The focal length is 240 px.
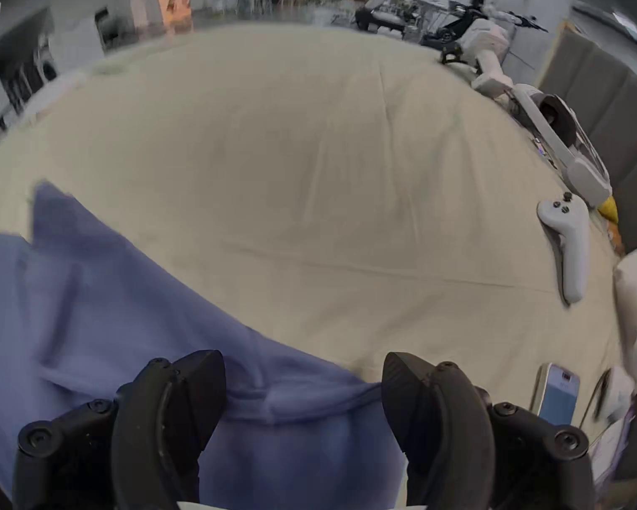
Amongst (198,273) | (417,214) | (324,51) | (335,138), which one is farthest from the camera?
(324,51)

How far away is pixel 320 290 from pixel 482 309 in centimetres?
11.3

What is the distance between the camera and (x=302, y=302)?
4.95 inches

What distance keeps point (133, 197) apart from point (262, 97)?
173mm

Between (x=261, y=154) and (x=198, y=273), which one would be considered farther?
(x=261, y=154)

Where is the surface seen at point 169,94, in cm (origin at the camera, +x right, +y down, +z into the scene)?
(-19.2, -20.8, 22.2)

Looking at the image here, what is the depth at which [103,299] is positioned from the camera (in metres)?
0.108

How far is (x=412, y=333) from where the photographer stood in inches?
4.91

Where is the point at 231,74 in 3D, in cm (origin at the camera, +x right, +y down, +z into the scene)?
(-11.7, -24.9, 25.2)

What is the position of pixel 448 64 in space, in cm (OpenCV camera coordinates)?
(35.1, -49.6, 43.2)

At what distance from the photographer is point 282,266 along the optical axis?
13.4 centimetres

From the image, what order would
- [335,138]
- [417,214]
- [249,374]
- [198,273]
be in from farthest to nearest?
[335,138]
[417,214]
[198,273]
[249,374]

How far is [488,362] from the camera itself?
120 mm

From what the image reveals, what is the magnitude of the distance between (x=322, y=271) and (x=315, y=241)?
20 mm

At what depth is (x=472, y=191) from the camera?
0.610 feet

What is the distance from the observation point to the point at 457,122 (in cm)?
24.9

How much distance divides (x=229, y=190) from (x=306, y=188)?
55mm

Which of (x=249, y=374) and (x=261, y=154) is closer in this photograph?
(x=249, y=374)

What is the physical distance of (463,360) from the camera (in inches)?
4.71

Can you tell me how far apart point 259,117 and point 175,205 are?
0.121 meters

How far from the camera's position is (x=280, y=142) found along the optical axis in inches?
7.22

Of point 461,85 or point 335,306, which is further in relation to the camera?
point 461,85

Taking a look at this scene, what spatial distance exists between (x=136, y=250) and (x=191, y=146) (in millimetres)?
106
